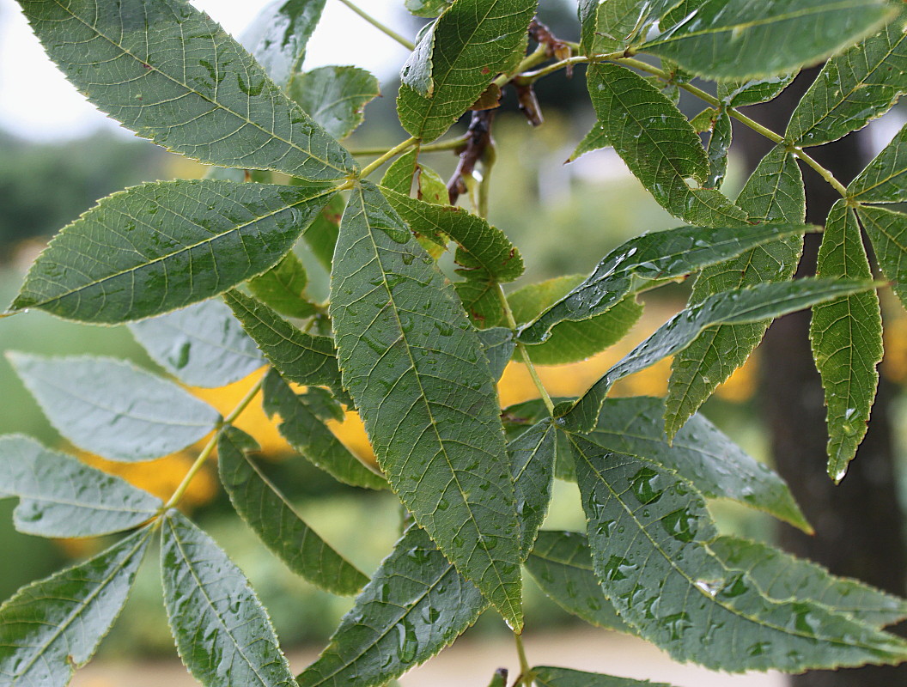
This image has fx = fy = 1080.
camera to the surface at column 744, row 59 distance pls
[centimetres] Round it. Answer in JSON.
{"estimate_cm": 23}
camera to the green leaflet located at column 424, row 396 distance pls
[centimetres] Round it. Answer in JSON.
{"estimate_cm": 26}
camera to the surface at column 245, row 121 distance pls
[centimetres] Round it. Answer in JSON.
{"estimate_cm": 27}
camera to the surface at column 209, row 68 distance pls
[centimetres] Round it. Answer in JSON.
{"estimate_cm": 27}
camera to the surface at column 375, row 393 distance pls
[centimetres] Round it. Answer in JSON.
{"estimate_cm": 26}
